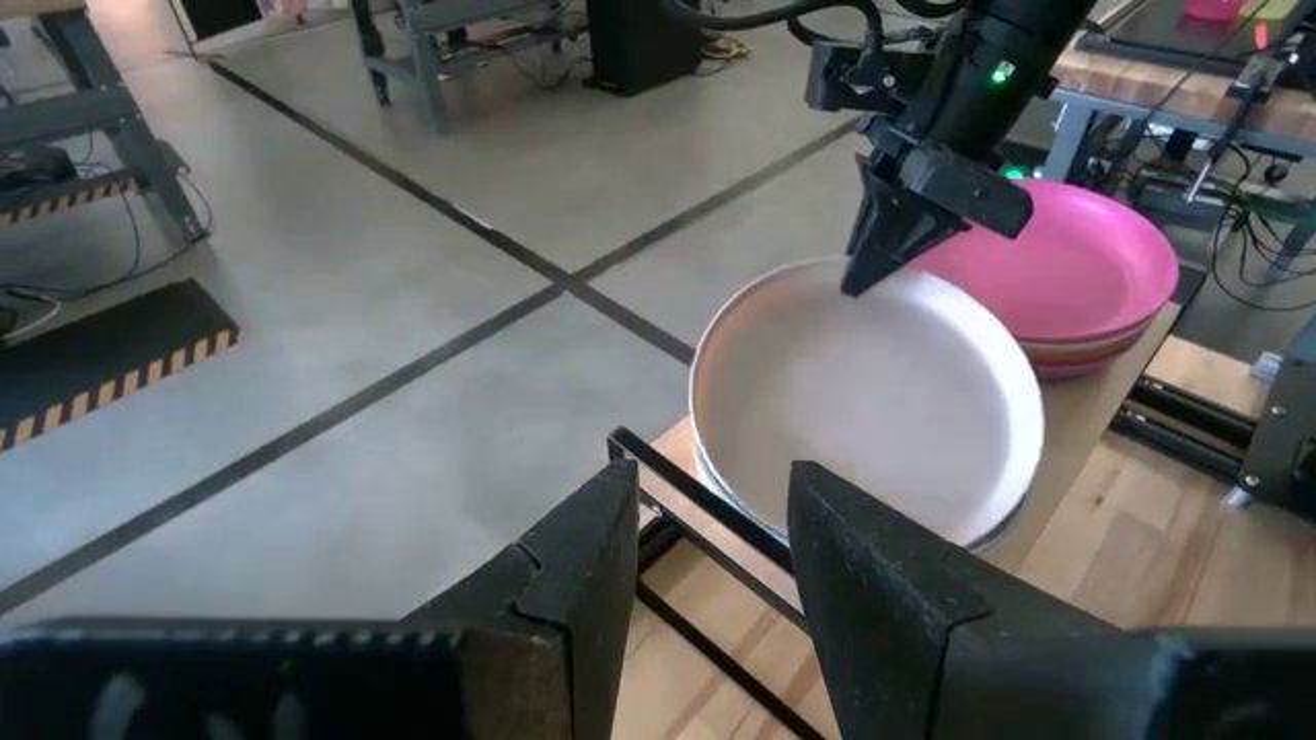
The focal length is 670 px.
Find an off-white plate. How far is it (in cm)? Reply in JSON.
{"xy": [874, 383], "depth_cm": 40.7}
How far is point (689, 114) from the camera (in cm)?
351.7
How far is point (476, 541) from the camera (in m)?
1.55
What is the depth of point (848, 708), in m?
0.08
